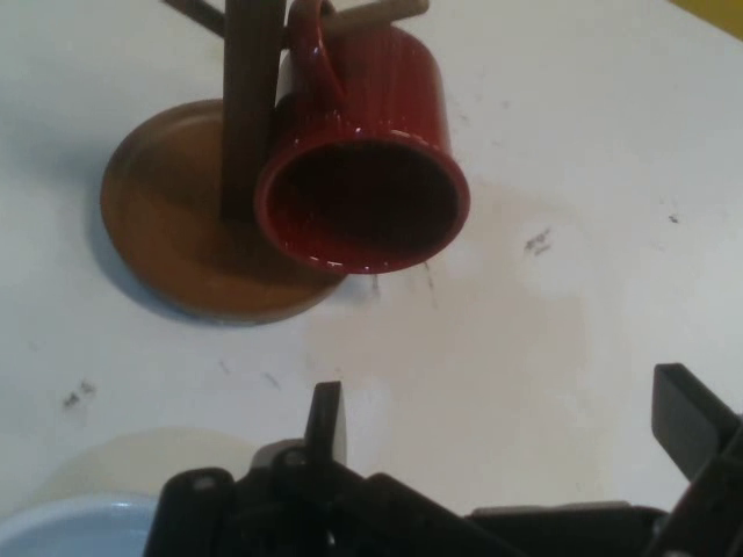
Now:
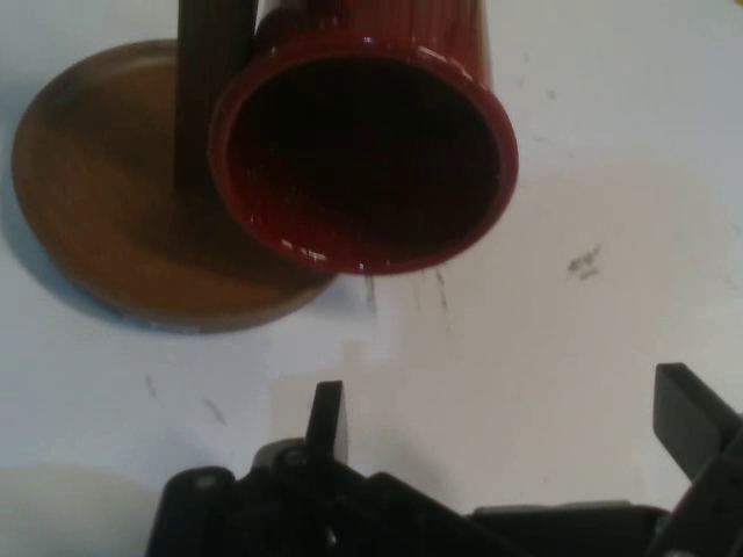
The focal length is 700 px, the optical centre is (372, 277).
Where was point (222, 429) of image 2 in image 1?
[278, 393]
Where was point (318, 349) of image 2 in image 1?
[340, 329]
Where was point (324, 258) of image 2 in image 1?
[340, 265]
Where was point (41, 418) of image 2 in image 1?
[152, 395]
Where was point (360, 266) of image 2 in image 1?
[366, 268]
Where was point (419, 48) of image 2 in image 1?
[392, 131]
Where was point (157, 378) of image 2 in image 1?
[228, 360]
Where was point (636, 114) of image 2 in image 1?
[579, 111]
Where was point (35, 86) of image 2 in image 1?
[104, 145]
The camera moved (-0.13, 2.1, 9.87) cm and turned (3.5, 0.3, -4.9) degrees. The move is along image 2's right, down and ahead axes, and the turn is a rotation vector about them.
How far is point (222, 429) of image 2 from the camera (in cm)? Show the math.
Same point in image 1: (278, 393)
Lens distortion: small
Corrected for the turn = (278, 393) rotated by (-3.5, -0.3, 4.9) degrees = (262, 429)
Disparity in x = 262 − 222 = 40 px
Pixels from centre = 262 − 372 = -110 px
Depth = (focal length × move right − pixels from centre × move ahead) / disparity = (700 × (-0.13) − (-110) × 9.87) / 40 = (-91 − (-1085.7)) / 40 = 994.7 / 40 = 24.9 cm
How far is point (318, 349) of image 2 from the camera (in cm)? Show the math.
Same point in image 1: (340, 329)
Lens distortion: small
Corrected for the turn = (340, 329) rotated by (-3.5, -0.3, 4.9) degrees = (330, 369)
Disparity in y = 369 − 349 = 20 px
Pixels from centre = 369 − 277 = 92 px
Depth = (focal length × move down − pixels from centre × move ahead) / disparity = (700 × 2.1 − 92 × 9.87) / 20 = (1470 − 908.04) / 20 = 561.96 / 20 = 28.1 cm
